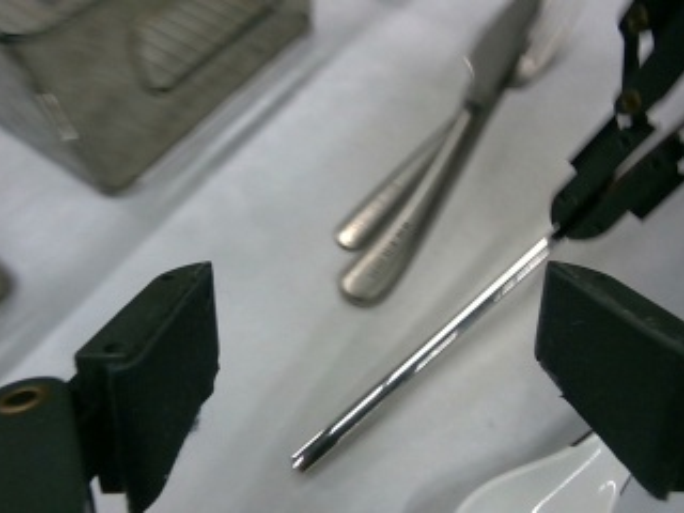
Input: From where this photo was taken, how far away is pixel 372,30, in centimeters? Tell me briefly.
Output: The range from the camera to pixel 372,30 is 26.2 centimeters.
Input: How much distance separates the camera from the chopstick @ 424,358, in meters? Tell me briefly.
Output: From where the picture was taken, the chopstick @ 424,358 is about 0.171 meters away.
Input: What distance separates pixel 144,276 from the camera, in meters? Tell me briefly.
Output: Pixel 144,276 lies at roughly 0.180 meters from the camera.
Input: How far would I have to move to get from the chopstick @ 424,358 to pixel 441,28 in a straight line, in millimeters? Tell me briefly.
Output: Going straight from the chopstick @ 424,358 to pixel 441,28 covers 196 millimeters.
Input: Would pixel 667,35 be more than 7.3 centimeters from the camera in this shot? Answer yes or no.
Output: Yes
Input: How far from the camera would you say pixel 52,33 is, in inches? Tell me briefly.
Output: Relative to the camera, pixel 52,33 sits at a depth of 5.3 inches.
